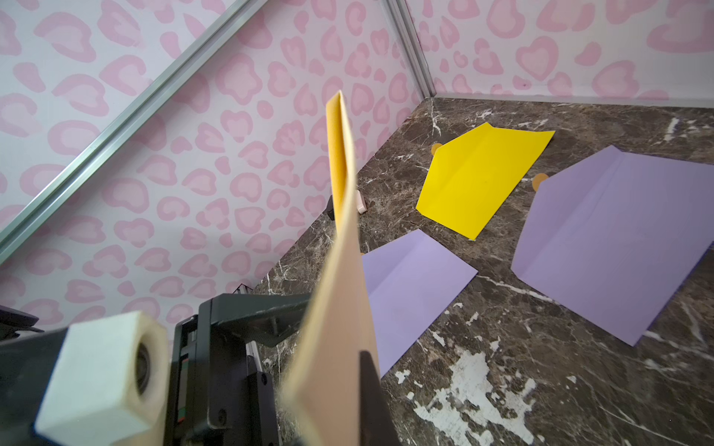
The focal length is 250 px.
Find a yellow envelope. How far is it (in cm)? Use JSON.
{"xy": [479, 166], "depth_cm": 45.4}
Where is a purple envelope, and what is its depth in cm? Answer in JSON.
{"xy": [618, 233], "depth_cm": 29.3}
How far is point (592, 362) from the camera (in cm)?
24.9
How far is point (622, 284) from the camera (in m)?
0.267
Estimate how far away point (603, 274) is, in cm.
28.1
